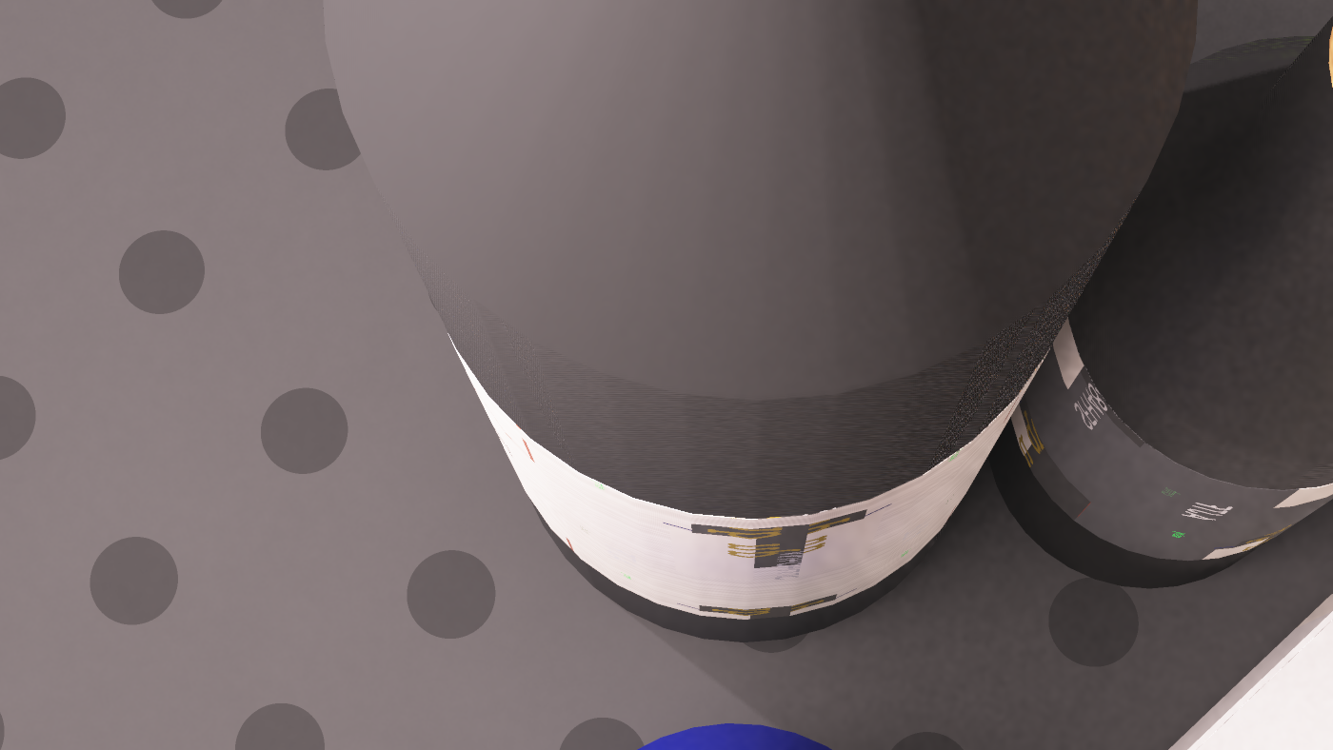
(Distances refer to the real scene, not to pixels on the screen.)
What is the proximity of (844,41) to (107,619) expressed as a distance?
0.301m

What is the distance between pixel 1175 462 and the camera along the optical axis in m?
0.358

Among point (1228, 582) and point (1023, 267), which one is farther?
point (1228, 582)

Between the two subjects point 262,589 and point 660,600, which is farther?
point 262,589

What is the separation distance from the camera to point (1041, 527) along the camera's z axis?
0.458 metres

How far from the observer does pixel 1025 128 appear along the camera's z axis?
22.6 cm

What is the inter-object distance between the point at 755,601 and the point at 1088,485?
0.187 feet

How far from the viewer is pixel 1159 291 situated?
1.067ft

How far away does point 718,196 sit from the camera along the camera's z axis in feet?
0.723

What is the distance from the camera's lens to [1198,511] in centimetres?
38.2

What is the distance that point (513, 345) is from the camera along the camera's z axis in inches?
10.04

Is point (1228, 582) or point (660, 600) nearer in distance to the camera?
point (660, 600)

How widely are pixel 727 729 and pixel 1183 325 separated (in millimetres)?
92

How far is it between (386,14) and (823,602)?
0.681 feet

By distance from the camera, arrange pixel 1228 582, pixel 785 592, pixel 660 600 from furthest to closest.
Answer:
pixel 1228 582 → pixel 660 600 → pixel 785 592

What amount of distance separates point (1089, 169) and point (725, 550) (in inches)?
4.88

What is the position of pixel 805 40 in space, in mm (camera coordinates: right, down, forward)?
(11, -28, 206)

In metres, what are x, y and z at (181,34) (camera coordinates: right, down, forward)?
(-0.096, -0.068, 0.497)

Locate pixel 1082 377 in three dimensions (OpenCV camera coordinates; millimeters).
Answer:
(61, 0, 366)

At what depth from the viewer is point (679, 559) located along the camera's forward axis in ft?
1.195

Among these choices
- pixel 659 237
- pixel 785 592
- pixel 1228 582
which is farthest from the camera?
pixel 1228 582

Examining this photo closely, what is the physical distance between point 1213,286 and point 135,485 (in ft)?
0.781

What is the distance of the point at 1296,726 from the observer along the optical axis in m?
0.431
